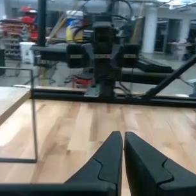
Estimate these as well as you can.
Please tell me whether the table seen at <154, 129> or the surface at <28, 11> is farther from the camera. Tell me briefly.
It would be the surface at <28, 11>.
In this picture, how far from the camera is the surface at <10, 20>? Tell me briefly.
Maybe 358.9 centimetres.
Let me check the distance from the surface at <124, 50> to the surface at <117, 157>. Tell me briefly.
approx 51.6 centimetres
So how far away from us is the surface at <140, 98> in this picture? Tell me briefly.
The camera is 69.7 centimetres from the surface at <140, 98>.
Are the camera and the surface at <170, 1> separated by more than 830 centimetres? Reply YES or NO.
NO.
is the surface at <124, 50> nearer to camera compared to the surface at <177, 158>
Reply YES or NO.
NO.
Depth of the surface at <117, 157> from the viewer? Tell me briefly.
The surface at <117, 157> sits about 7.4 centimetres away.
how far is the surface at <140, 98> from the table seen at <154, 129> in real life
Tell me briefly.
They're about 18.7 centimetres apart.
